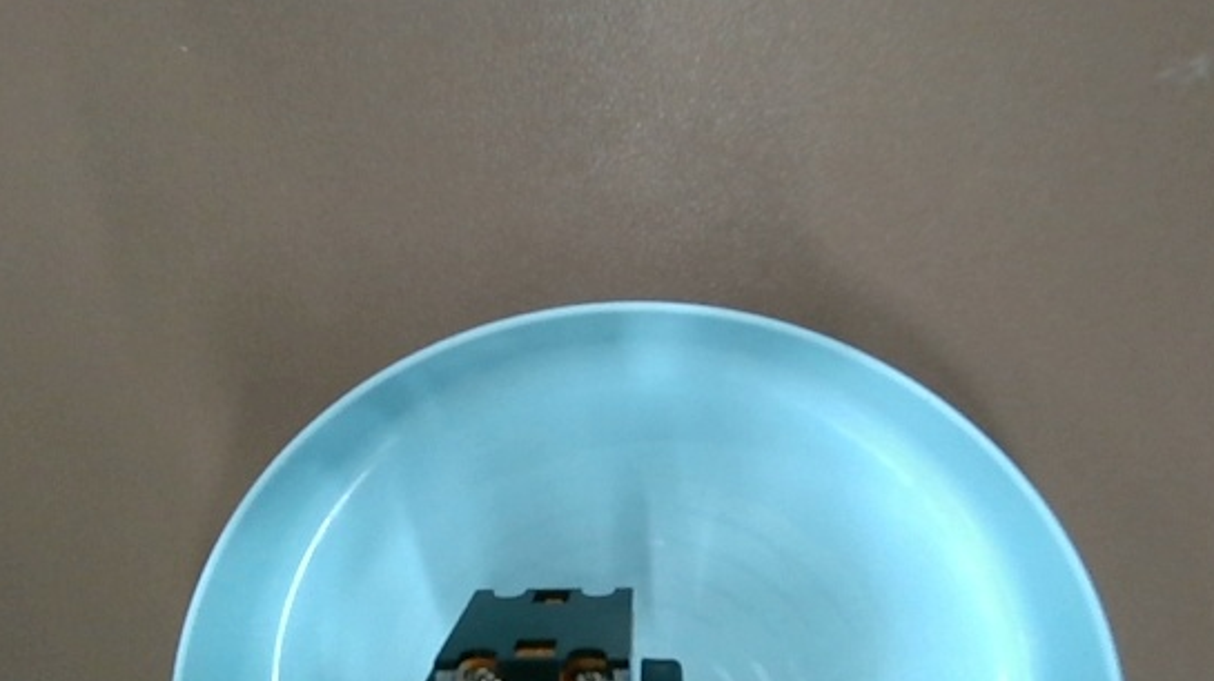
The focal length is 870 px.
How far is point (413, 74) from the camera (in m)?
0.17
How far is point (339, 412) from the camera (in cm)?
16.2
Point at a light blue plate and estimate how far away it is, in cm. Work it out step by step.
Position in the image: (876, 608)
Edge pixels: (234, 514), (1112, 648)
Span in pixels = sqrt((1112 - 234)^2 + (648 - 514)^2) = 888 px
Physical span: about 16.7 cm
Distance from the camera = focal length * physical span / span in pixels = 870 * 16.7 / 888 = 16.4 cm
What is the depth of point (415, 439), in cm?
17.2
